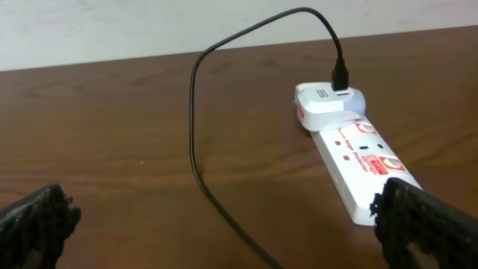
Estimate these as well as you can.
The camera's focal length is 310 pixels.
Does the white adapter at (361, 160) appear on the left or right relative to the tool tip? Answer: Looks like right.
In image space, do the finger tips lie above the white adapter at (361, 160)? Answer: No.
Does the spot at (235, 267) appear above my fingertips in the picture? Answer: No.
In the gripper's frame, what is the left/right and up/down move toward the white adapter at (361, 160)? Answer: The gripper should go 135 millimetres to the right and 105 millimetres down.
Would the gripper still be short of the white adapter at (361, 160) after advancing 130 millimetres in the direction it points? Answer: Yes
